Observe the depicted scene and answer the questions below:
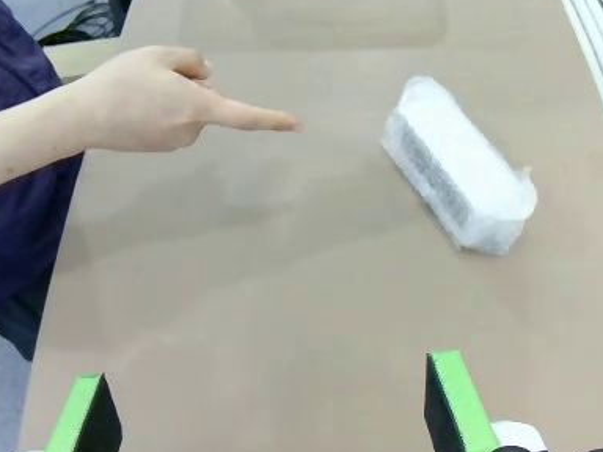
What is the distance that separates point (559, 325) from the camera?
1.571 feet

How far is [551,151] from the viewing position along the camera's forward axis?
22.51 inches

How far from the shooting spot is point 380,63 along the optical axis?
0.64 meters

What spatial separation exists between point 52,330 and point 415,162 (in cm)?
38.0

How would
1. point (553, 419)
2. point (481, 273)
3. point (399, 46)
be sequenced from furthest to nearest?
1. point (399, 46)
2. point (481, 273)
3. point (553, 419)

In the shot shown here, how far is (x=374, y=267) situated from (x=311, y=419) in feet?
0.49

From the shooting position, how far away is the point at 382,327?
491 millimetres

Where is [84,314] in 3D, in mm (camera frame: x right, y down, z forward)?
(-206, 85, 512)

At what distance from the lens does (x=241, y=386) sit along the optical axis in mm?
472

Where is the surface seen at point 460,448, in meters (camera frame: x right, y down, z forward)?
(0.033, 0.045, 0.107)

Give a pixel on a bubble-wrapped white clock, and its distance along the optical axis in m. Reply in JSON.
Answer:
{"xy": [459, 165], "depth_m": 0.478}

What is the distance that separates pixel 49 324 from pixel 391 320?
0.32 metres

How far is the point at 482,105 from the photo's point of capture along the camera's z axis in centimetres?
60.6

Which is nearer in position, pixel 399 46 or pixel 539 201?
pixel 539 201

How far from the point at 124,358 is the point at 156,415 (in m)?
0.06

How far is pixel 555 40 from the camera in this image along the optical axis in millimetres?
653

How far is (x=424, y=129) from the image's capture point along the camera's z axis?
498 millimetres

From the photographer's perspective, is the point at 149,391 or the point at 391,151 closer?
the point at 149,391
